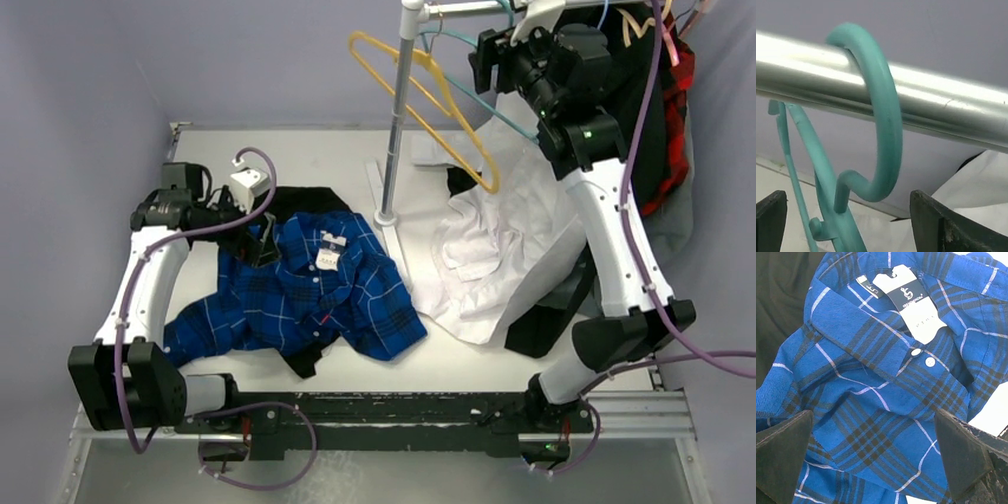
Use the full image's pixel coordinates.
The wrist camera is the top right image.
**What lateral offset do the fingertips have to make up to be aligned with the rail seen at (987, 115)? Tell me briefly.**
Maybe 4.1 cm right.

